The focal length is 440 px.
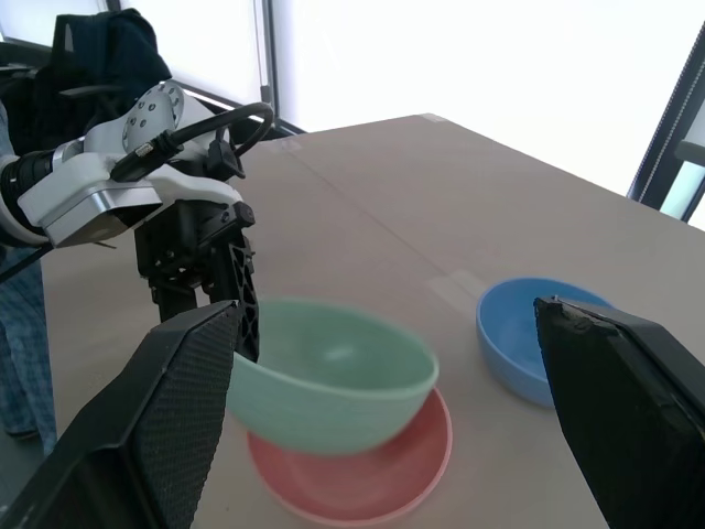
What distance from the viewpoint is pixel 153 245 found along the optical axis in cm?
25.4

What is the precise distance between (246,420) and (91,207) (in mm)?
126

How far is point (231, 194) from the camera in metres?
0.27

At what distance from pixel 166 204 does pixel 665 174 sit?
89.6 cm

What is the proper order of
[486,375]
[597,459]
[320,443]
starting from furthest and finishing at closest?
[486,375] → [320,443] → [597,459]

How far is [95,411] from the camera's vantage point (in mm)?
60

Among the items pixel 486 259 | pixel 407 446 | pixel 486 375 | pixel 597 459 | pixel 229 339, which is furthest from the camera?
pixel 486 259

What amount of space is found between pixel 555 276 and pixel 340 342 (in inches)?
12.11

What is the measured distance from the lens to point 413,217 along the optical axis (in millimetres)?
595

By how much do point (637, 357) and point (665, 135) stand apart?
91.5 cm

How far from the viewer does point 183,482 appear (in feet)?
0.22

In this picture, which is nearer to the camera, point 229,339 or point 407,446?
point 229,339

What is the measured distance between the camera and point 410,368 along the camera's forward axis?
0.29 meters

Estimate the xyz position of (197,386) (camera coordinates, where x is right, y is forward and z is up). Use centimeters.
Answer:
(-2.6, 7.5, -2.1)

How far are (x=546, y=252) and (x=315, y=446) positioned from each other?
425 millimetres

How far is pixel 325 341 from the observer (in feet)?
1.03

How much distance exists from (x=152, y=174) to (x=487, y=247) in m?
0.42

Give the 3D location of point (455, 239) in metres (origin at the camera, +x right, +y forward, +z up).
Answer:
(0.141, 0.554, 0.032)

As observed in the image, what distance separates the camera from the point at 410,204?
2.051 ft

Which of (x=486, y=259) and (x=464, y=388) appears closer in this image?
(x=464, y=388)

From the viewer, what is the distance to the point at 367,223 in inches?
22.89

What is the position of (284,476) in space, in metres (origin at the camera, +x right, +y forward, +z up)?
(-0.038, 0.268, -0.133)

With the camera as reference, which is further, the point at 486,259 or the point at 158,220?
the point at 486,259
